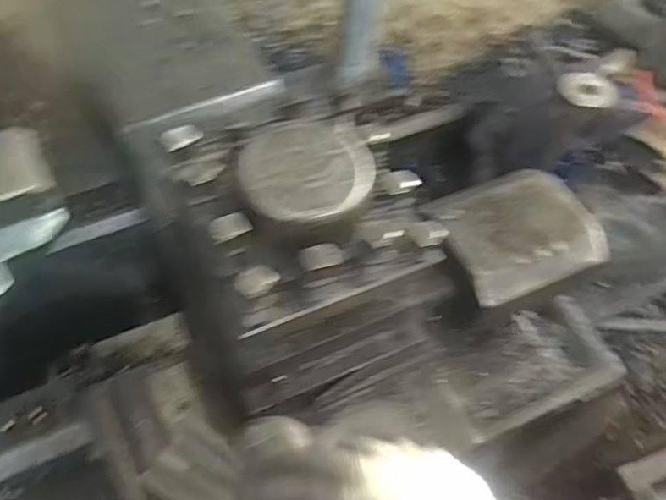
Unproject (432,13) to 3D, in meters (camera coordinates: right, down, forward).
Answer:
(0.338, -0.816, 2.230)

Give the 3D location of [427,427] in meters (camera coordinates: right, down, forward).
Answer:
(0.083, 0.160, 0.511)

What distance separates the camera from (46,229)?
17.33 inches

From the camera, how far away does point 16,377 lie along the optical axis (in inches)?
25.09

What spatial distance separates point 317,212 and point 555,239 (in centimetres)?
25.9

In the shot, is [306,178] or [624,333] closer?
[306,178]

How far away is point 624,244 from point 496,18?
1.615 m

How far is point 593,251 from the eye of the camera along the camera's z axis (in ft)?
1.783

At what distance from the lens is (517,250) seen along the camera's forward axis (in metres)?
0.524

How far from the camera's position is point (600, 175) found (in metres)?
0.753

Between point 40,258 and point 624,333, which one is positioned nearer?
point 40,258

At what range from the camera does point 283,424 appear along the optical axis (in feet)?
1.326

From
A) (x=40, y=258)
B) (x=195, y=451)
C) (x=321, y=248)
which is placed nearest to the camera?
(x=321, y=248)

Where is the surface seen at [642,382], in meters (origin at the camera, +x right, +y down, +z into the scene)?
(0.776, 0.345, 1.512)

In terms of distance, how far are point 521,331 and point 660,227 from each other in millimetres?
291

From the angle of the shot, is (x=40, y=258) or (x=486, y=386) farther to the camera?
(x=40, y=258)

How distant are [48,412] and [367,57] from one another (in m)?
0.536

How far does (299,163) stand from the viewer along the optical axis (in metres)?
0.391

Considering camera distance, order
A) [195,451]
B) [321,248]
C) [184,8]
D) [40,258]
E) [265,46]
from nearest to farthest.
[321,248] < [195,451] < [40,258] < [184,8] < [265,46]

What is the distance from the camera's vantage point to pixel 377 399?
51.4 centimetres

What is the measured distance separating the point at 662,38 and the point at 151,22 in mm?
601

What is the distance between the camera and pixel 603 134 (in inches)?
29.22

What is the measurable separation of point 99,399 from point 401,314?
0.930 feet
